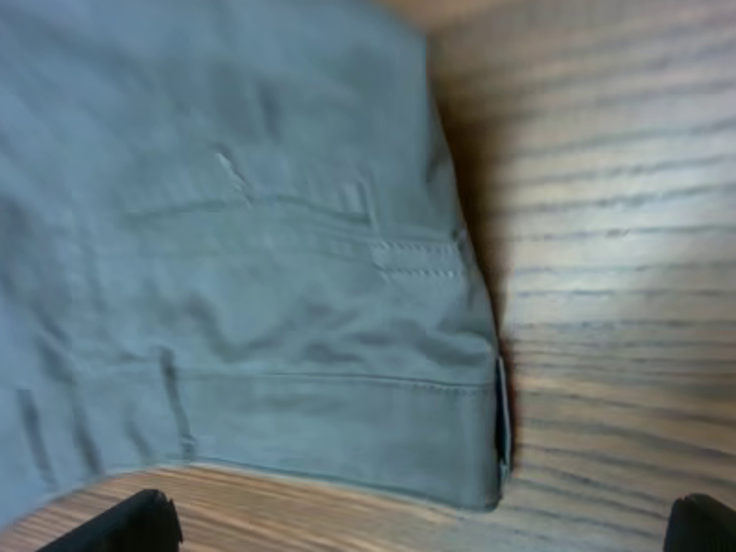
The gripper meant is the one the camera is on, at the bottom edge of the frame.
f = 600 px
In the photo, the grey cloth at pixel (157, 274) is found to the left of the gripper.
The fingertips would draw even with the grey cloth after a forward move of 16.2 cm.
